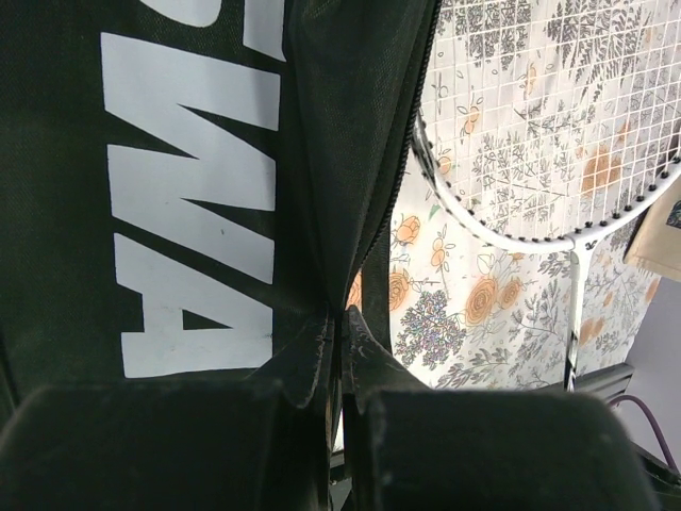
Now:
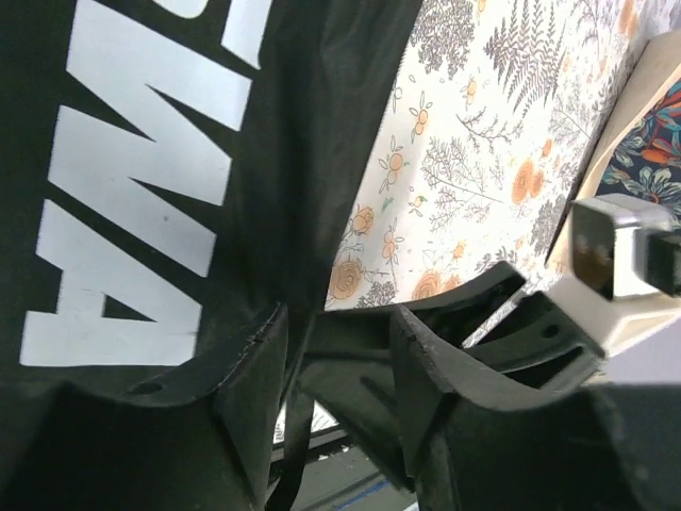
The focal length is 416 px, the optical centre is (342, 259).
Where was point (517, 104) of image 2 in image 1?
[587, 87]
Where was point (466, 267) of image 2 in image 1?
[528, 269]
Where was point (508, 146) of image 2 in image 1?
[575, 134]
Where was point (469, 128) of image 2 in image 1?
[529, 120]
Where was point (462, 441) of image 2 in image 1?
on the gripper
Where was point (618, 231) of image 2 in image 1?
out of view
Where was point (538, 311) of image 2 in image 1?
moved
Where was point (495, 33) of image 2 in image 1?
[558, 10]
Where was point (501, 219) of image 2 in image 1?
[569, 215]
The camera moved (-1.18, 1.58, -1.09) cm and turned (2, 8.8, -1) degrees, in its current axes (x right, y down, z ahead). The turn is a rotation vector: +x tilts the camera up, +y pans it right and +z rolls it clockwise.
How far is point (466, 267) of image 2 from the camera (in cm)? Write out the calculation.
In image 1: (528, 269)
Lens distortion: small
Corrected for the turn = (528, 269) rotated by (-2, -8.8, 1) degrees = (456, 285)
Shift in y = 285 - 267 = 18 px
Pixels from centre = 285 - 259 = 26 px
Depth = (focal length * move down - pixels from centre * move ahead) / shift = (416 * 1.58 - 26 * (-1.09)) / 18 = (657.28 - (-28.34)) / 18 = 685.62 / 18 = 38.1 cm
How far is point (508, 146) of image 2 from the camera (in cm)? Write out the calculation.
In image 1: (575, 134)
Lens distortion: small
Corrected for the turn = (575, 134) rotated by (-2, -8.8, 1) degrees = (497, 161)
Shift in y = 161 - 146 = 15 px
Pixels from centre = 161 - 259 = -98 px
Depth = (focal length * move down - pixels from centre * move ahead) / shift = (416 * 1.58 - (-98) * (-1.09)) / 15 = (657.28 - 106.82) / 15 = 550.46 / 15 = 36.7 cm
